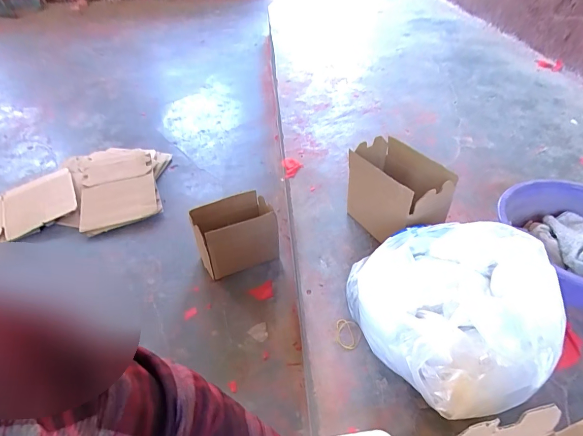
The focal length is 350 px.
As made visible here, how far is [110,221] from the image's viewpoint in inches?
44.79

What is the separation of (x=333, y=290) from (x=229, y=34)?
2.260 meters

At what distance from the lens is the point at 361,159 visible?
731mm

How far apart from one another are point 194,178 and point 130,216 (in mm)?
295

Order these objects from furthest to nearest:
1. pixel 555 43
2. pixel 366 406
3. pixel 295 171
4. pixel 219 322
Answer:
1. pixel 555 43
2. pixel 295 171
3. pixel 219 322
4. pixel 366 406

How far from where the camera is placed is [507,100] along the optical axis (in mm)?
1235

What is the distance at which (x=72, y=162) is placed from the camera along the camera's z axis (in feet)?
4.624

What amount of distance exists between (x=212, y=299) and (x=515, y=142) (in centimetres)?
99.9

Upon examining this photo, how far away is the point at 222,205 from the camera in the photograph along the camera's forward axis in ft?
3.042

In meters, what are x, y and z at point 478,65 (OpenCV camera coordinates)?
(0.770, -0.630, 1.436)

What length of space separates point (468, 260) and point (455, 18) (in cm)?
198.5

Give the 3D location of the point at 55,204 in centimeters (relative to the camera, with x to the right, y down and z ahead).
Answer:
(-79.5, -4.5, 117.0)

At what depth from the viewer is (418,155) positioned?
710 mm

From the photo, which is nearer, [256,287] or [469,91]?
[256,287]

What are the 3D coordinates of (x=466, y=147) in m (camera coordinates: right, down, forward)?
(0.523, -0.210, 1.040)

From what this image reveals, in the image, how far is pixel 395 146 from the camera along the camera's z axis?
752mm

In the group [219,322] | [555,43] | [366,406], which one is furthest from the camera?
[555,43]

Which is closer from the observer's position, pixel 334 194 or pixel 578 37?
pixel 334 194

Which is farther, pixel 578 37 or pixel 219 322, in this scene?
pixel 578 37

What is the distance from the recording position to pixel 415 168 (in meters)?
0.704

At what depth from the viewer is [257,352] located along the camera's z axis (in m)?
0.818

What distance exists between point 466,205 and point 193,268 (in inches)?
29.68

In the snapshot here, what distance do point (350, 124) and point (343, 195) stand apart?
0.391 meters
